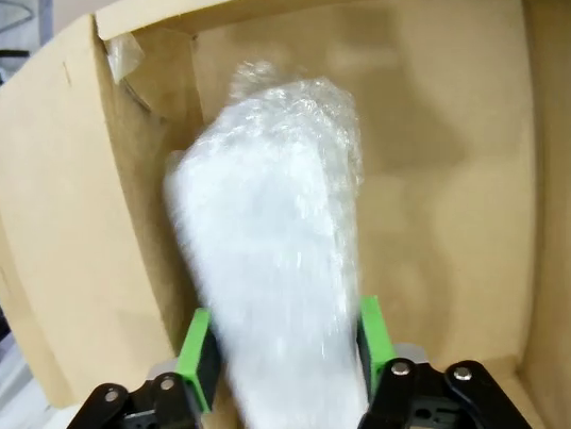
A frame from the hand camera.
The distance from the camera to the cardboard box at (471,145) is 184 millimeters.
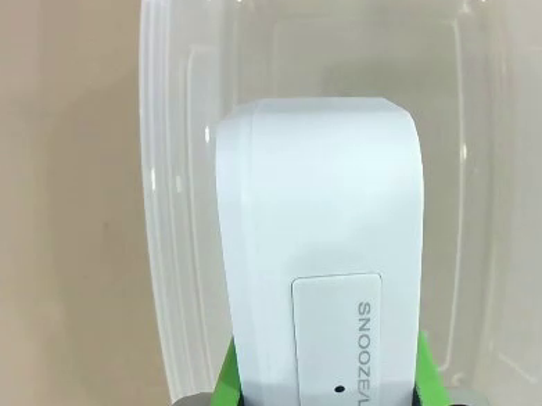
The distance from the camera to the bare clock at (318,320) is 111 millimeters.
